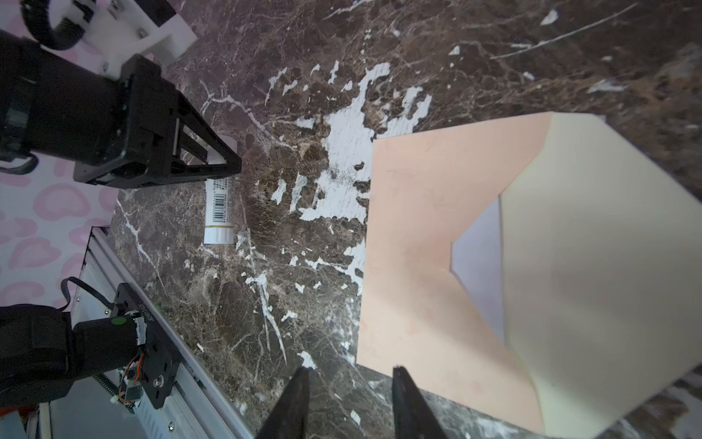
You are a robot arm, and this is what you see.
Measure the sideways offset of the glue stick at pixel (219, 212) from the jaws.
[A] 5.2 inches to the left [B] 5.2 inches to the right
[A]
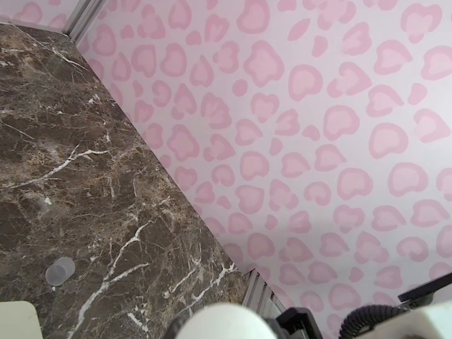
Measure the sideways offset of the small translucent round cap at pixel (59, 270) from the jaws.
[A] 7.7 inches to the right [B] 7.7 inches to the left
[B]
